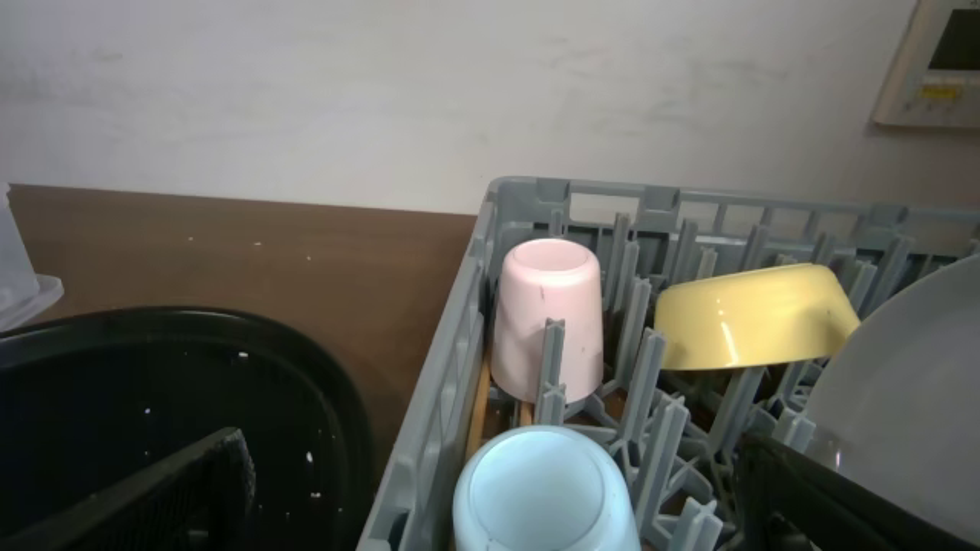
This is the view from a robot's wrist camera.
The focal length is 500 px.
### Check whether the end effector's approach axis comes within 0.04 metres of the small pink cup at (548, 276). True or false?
False

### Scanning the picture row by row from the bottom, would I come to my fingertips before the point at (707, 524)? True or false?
False

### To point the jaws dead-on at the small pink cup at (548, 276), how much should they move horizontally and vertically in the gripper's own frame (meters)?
right by 0.034, then down by 0.047

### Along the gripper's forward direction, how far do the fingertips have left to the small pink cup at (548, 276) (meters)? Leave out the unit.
0.184

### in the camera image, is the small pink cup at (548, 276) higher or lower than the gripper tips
Higher

